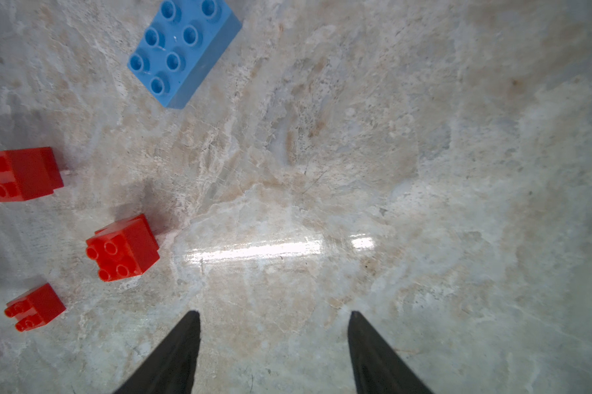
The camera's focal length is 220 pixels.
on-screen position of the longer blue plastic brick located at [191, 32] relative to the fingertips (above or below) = above
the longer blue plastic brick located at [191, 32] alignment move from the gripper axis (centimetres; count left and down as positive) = +4.8, -10.8
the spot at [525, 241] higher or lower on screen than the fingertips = higher
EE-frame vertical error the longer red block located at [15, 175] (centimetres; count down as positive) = -3.5
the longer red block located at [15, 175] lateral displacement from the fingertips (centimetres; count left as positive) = +17.3
